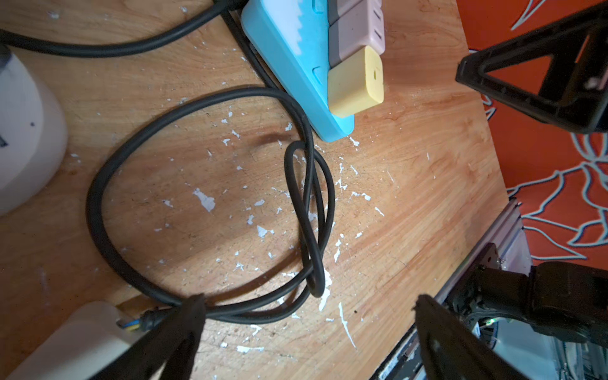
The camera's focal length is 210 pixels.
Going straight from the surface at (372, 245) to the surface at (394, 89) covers 213 millimeters.
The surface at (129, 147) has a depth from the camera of 141 millimeters.
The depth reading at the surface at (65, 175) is 126 millimeters.
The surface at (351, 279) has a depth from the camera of 235 millimeters.
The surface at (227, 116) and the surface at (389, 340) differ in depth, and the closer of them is the surface at (227, 116).
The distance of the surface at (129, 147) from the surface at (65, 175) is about 35 millimeters.
